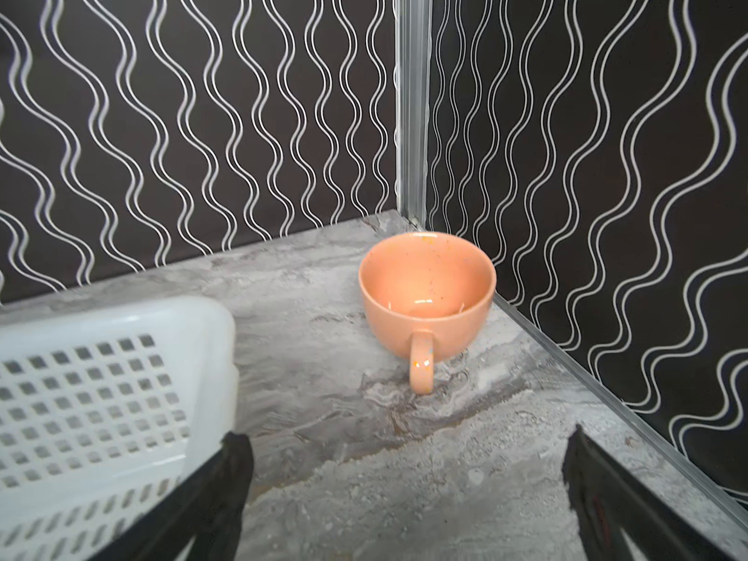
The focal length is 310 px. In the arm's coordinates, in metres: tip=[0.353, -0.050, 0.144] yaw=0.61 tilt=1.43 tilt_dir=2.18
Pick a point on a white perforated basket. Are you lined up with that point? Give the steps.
White perforated basket: pixel (74, 389)
Where the gripper would land, going straight down: below the image
Gap right in the image ≈ -0.196 m
Gap up in the image ≈ 0.067 m
Image right, in the arm's axes = (cos(yaw), sin(yaw)) = (cos(0.61), sin(0.61)) = (0.820, 0.573)
Image up, in the arm's axes = (-sin(yaw), cos(yaw)) = (-0.573, 0.820)
Move = gap right × image right + gap up × image up = -0.196 × (0.820, 0.573) + 0.067 × (-0.573, 0.820) = (-0.199, -0.057) m
Target = tip + move = (0.353, -0.050) + (-0.199, -0.057) = (0.154, -0.107) m
Length of the move = √((-0.199)² + (-0.057)²) = 0.207 m
Lined up (within 0.02 m)? 0.207 ≥ 0.02, so no
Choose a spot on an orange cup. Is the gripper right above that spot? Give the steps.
Orange cup: pixel (427, 286)
Where the gripper would land, going straight down: below the image
Gap right in the image ≈ 0.022 m
Gap up in the image ≈ 0.214 m
Image right, in the arm's axes = (cos(yaw), sin(yaw)) = (cos(0.61), sin(0.61)) = (0.820, 0.573)
Image up, in the arm's axes = (-sin(yaw), cos(yaw)) = (-0.573, 0.820)
Move = gap right × image right + gap up × image up = 0.022 × (0.820, 0.573) + 0.214 × (-0.573, 0.820) = (-0.105, 0.188) m
Target = tip + move = (0.353, -0.050) + (-0.105, 0.188) = (0.248, 0.138) m
Length of the move = √((-0.105)² + 0.188²) = 0.215 m
Lined up (within 0.02 m)? 0.215 ≥ 0.02, so no
